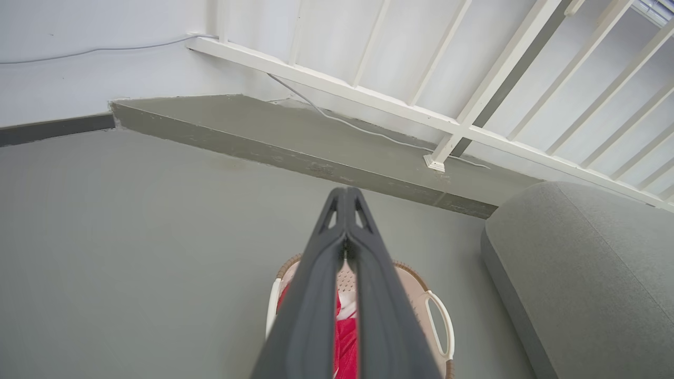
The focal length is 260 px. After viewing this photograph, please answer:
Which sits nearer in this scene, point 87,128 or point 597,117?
point 87,128

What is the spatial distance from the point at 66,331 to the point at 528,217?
929 millimetres

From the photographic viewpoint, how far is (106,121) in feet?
2.241

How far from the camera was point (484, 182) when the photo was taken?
1021mm

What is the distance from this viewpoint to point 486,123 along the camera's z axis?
1078 mm

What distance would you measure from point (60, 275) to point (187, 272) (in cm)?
20.4

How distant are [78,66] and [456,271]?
1.084 m

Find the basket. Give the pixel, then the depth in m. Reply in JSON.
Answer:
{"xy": [416, 285], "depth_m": 0.460}

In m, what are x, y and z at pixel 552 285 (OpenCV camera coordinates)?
(0.455, 0.218, 0.519)

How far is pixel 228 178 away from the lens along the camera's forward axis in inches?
27.85

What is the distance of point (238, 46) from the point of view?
0.743 metres

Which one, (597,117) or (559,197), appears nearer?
(559,197)

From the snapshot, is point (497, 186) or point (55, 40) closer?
point (55, 40)

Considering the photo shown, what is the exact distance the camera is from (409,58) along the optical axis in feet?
3.125

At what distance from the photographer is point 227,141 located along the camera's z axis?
744mm

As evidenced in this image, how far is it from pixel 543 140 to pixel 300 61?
101.3 centimetres

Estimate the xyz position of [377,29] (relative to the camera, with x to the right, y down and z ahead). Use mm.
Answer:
(117, -416, 700)

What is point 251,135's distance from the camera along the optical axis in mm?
756
